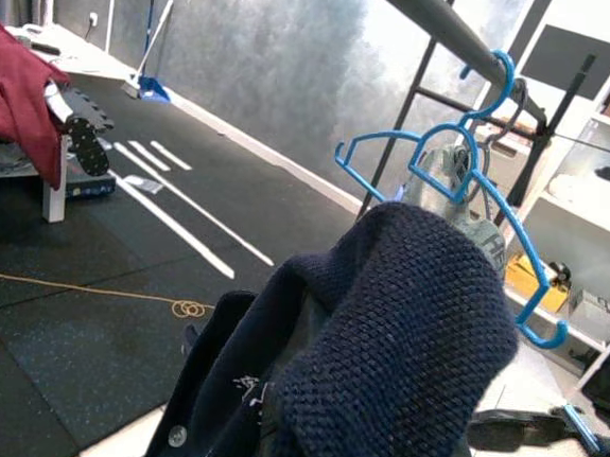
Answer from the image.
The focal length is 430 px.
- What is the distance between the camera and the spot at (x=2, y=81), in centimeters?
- 106.7 centimeters
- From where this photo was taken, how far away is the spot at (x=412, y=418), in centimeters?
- 7.1 centimeters
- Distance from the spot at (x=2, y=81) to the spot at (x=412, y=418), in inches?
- 51.5 inches
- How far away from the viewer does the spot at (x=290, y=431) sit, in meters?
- 0.072 meters
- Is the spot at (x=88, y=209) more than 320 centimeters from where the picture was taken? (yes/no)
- no
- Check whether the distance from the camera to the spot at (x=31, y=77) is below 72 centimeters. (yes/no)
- no
